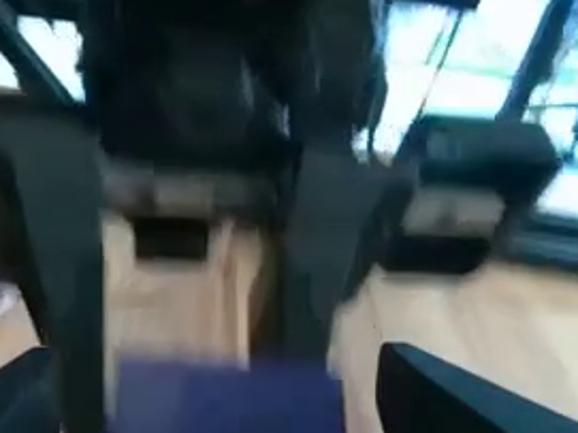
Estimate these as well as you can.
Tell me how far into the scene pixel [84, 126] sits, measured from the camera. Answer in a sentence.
The range from the camera to pixel [84, 126] is 15.3 cm.
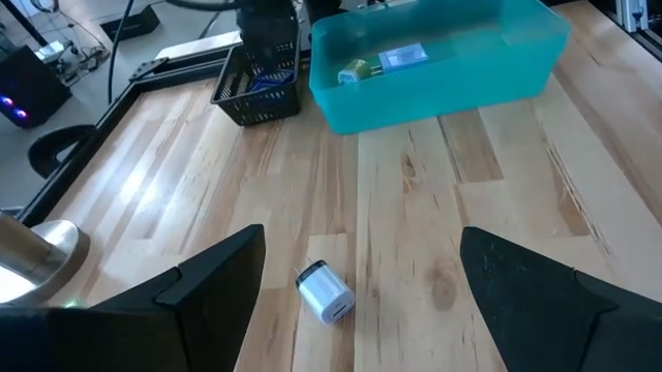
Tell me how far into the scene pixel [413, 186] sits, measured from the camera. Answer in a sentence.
The range from the camera to pixel [413, 186] is 31.8 cm.
